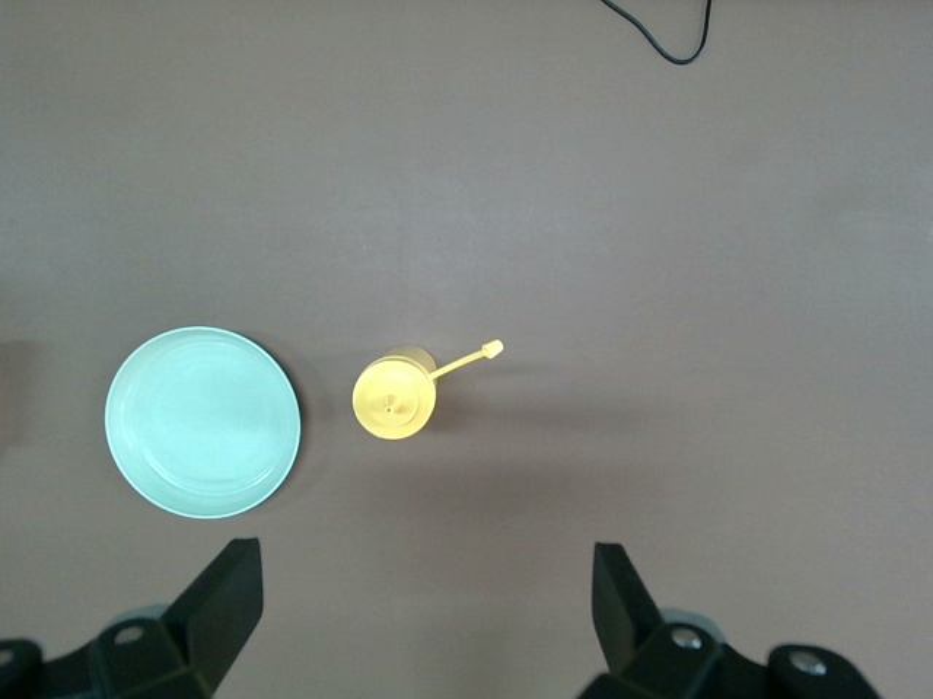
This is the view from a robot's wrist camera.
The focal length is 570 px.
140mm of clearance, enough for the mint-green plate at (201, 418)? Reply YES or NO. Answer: NO
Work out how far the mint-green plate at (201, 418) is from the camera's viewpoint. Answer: 589mm
